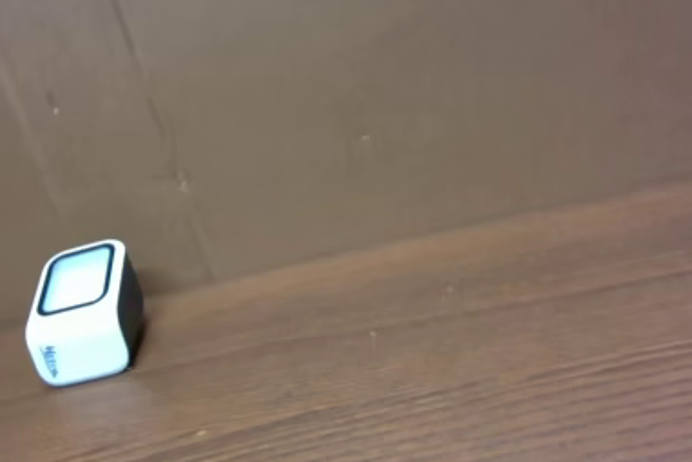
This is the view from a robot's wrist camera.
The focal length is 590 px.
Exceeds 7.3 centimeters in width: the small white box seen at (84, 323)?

yes

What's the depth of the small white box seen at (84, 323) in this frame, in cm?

52.2

